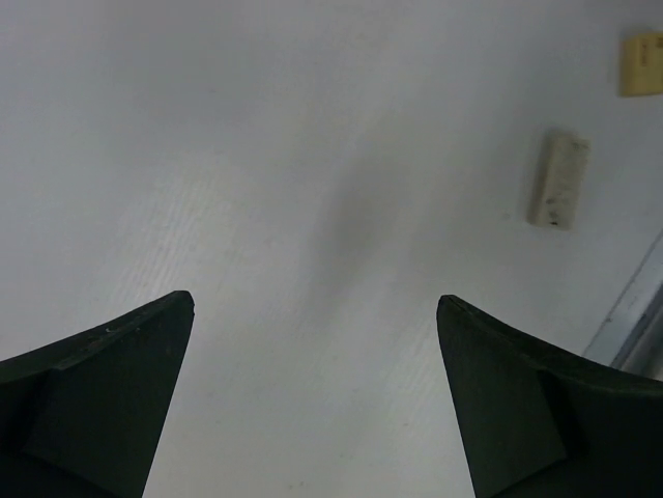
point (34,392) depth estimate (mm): 71
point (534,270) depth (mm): 256
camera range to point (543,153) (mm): 245
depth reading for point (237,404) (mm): 271
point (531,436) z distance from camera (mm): 80
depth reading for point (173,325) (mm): 133
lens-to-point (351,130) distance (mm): 244
